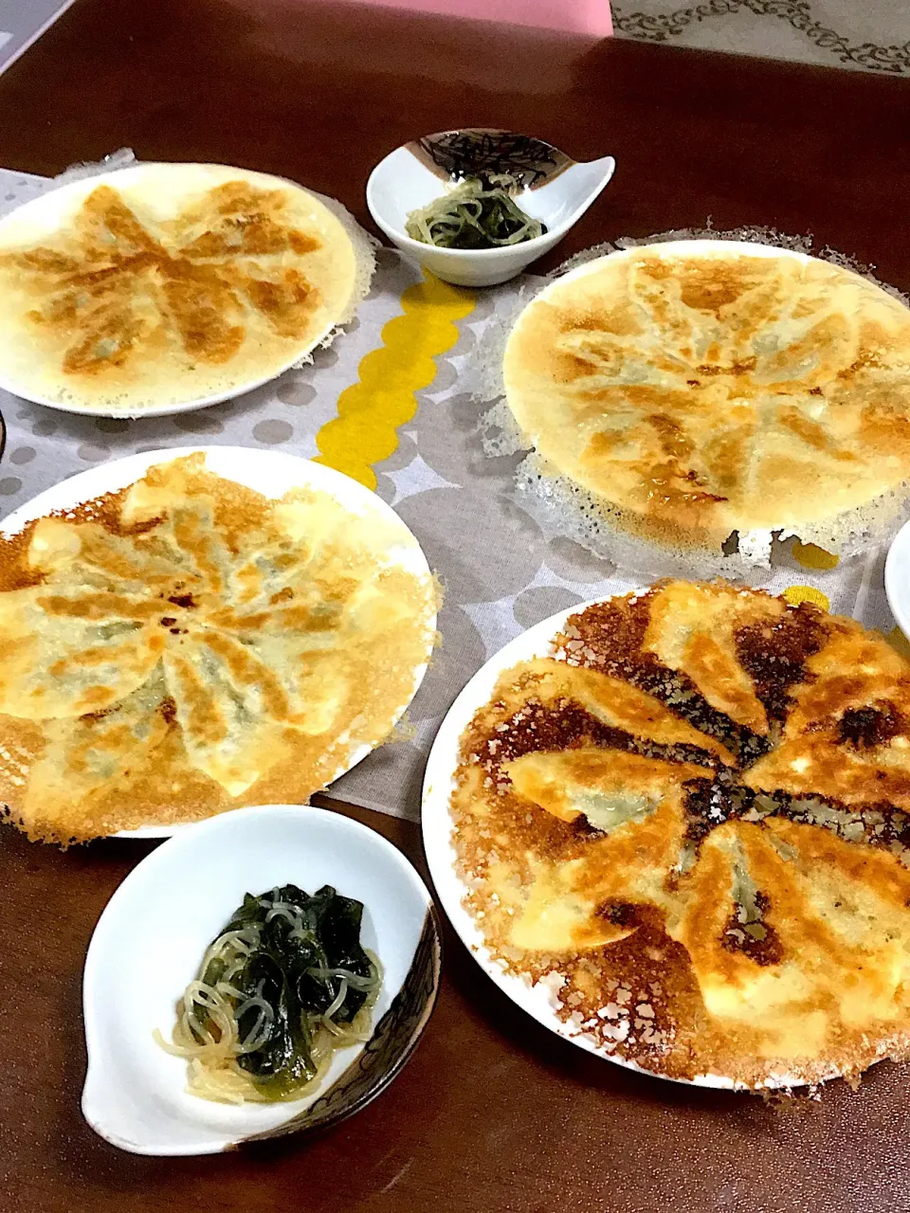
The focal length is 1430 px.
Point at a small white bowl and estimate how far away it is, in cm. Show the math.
Position in the image: (180, 940)
Opposite edges: (82, 1103), (395, 850)
Apparent span = sqrt((395 - 82)^2 + (1103 - 850)^2) = 402 px
Actual span ≈ 14.6 cm
Depth = focal length * actual span / apparent span = 1430 * 14.6 / 402 = 51.9 cm
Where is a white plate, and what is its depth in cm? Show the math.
Position in the image: (447, 856)
Opposite edges: (459, 696), (583, 1048)
Apparent span = sqrt((583 - 459)^2 + (1048 - 696)^2) = 373 px
Actual span ≈ 14.9 cm
Depth = focal length * actual span / apparent span = 1430 * 14.9 / 373 = 57.1 cm
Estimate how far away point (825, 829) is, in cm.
56.4
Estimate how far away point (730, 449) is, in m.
0.69
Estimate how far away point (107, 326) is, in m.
0.78
